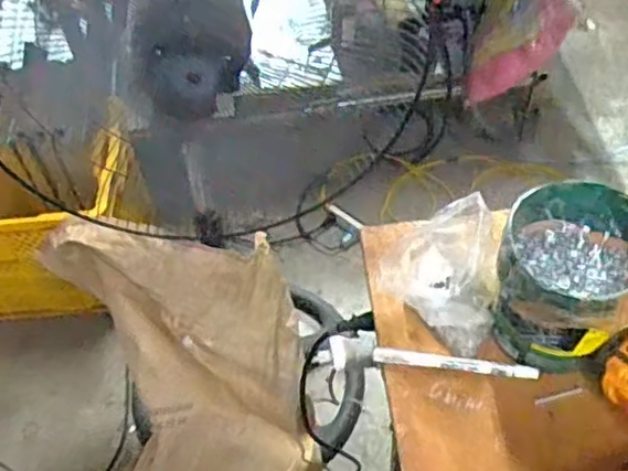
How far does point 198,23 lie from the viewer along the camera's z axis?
78.1 centimetres

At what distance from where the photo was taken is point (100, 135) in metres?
1.427

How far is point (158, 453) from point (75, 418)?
514 mm

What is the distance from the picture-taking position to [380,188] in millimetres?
1785

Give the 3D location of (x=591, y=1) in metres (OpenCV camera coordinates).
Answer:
(0.783, -0.659, 2.102)

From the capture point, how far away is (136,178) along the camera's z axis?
5.148 ft

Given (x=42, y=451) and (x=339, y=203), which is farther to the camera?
(x=339, y=203)

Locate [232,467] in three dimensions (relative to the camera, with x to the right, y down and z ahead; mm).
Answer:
(-126, 358, 1092)

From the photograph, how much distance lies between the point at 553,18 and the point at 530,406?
1108mm

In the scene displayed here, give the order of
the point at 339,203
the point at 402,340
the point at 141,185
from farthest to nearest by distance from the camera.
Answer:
the point at 339,203 → the point at 141,185 → the point at 402,340

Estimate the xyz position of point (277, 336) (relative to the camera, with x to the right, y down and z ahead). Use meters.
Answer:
(-0.056, 0.156, 1.096)

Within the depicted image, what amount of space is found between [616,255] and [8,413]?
1.302 meters

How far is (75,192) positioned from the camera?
142.7 cm

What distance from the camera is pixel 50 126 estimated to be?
1.355 metres

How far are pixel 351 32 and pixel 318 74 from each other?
0.120 m

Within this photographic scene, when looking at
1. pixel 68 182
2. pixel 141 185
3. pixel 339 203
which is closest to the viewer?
pixel 68 182

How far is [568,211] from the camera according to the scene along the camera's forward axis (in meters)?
0.590

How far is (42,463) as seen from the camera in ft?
4.651

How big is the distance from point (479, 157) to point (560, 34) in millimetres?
397

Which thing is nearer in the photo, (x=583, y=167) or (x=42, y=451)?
(x=42, y=451)

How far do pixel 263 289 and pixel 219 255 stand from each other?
3.15 inches

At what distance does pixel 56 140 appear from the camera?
1.370m

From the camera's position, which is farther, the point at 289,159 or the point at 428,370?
the point at 289,159
